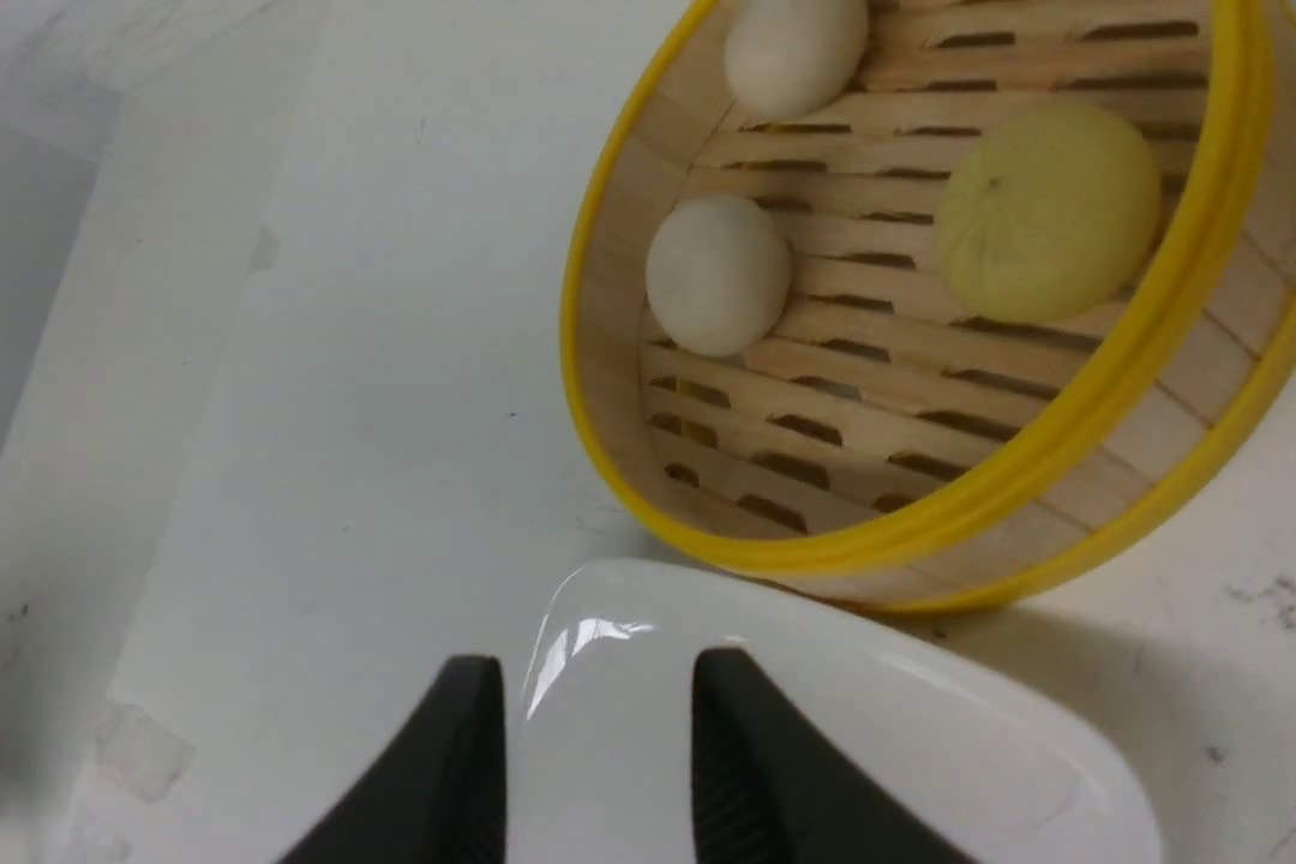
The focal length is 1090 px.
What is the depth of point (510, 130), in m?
0.608
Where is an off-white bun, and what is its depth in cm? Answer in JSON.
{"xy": [717, 259], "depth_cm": 35.1}
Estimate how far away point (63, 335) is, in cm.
126.7
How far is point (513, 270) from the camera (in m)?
0.561
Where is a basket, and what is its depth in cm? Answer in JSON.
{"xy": [915, 463], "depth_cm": 31.2}
